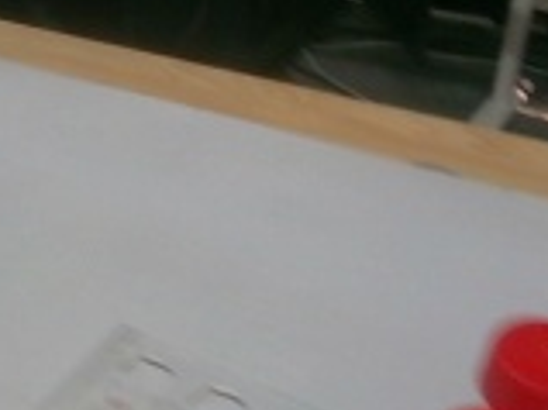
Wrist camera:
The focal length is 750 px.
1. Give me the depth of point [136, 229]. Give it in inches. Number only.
15.3
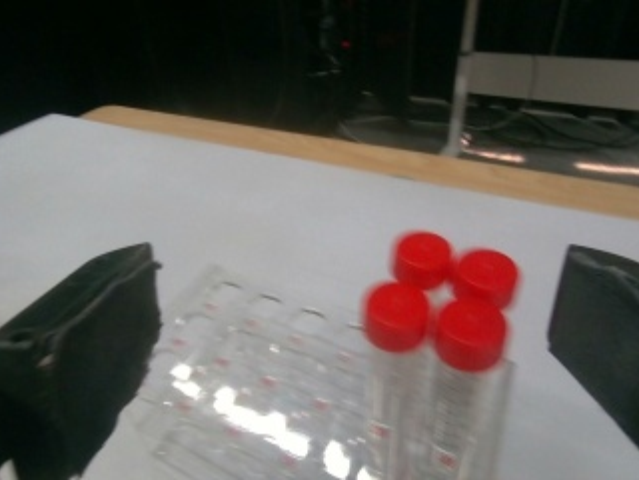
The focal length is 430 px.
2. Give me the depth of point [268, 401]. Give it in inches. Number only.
6.8
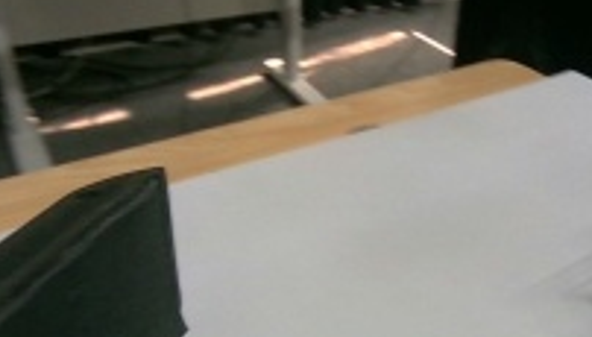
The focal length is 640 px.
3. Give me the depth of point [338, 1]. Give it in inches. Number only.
98.4
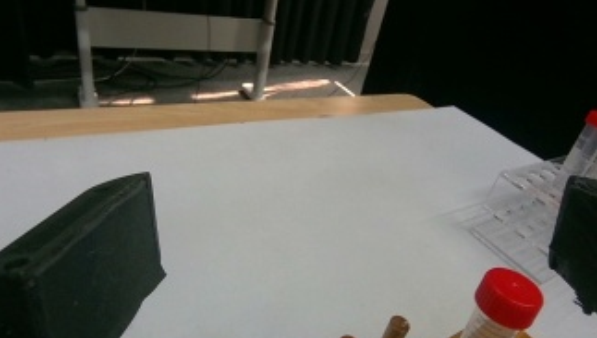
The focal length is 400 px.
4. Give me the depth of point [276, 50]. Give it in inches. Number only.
96.1
